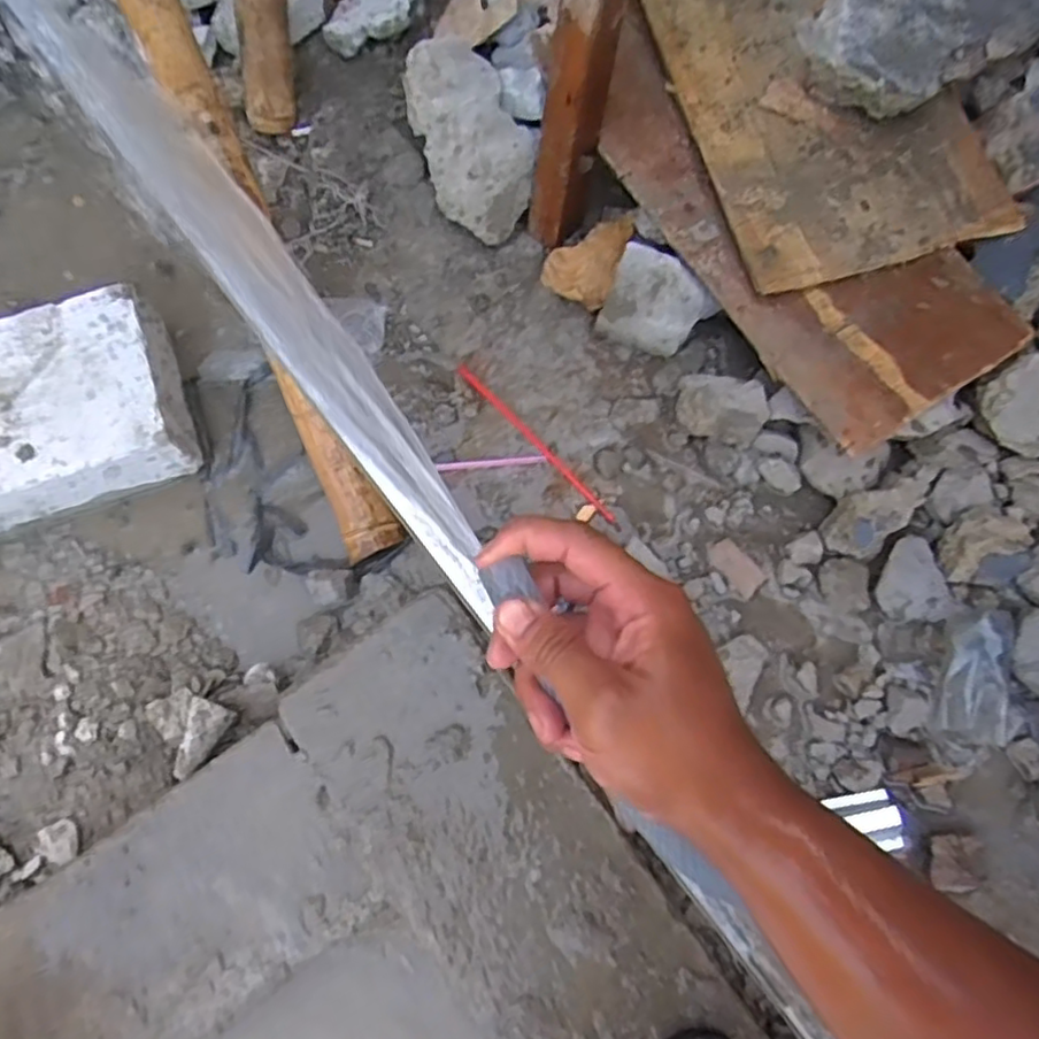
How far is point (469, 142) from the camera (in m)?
0.842
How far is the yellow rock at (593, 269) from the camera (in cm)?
85.9
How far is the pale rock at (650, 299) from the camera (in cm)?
81.2
